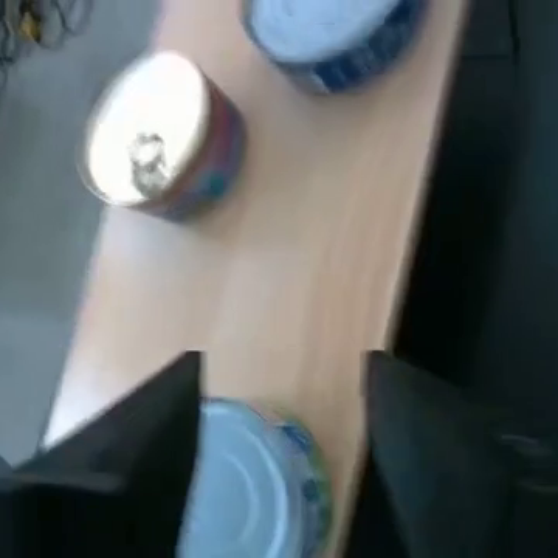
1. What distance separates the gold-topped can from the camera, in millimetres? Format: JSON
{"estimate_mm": 249}
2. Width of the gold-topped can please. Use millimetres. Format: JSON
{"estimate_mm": 80}
